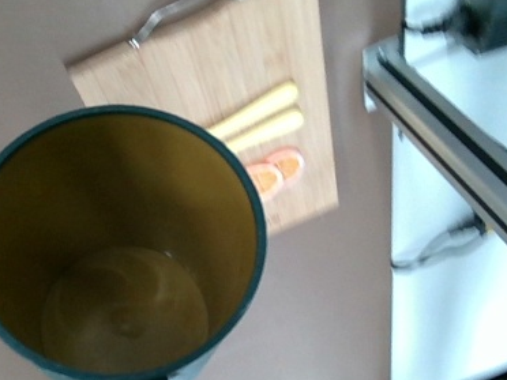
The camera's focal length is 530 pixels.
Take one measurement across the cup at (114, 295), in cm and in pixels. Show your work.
True span ≈ 6.8 cm
Endpoints: (29, 360), (254, 190)
Span in the image = √((254 - 29)² + (360 - 190)²) = 282 px
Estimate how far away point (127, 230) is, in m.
0.184
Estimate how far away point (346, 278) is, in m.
0.896
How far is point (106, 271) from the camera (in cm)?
18.8
